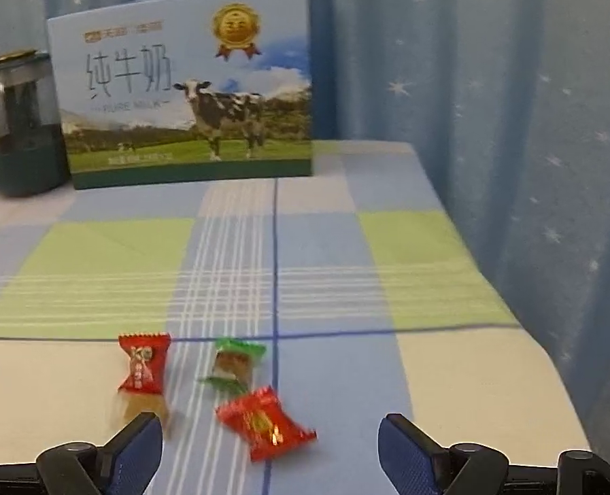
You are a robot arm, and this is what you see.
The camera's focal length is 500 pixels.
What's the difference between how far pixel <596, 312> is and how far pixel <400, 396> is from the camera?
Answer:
46.6 centimeters.
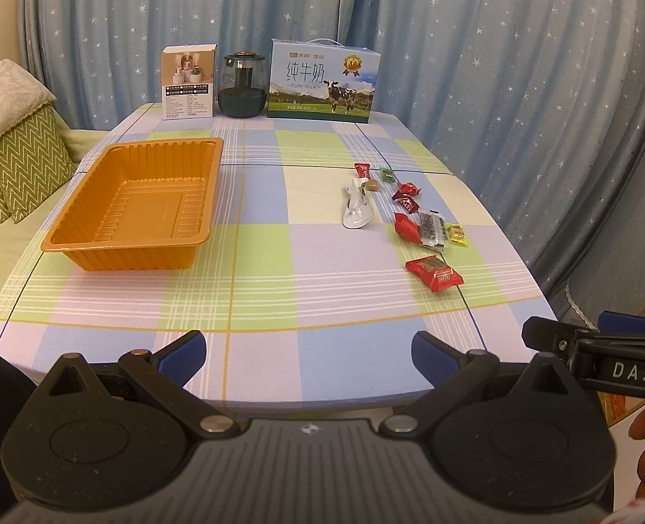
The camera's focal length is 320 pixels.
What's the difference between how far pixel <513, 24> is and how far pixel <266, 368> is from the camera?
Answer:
35.2 centimeters.
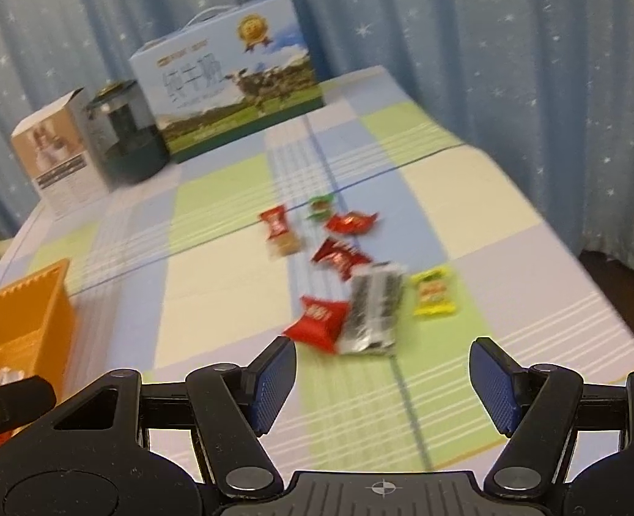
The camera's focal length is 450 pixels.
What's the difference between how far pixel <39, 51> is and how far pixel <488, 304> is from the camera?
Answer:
58.9 centimeters.
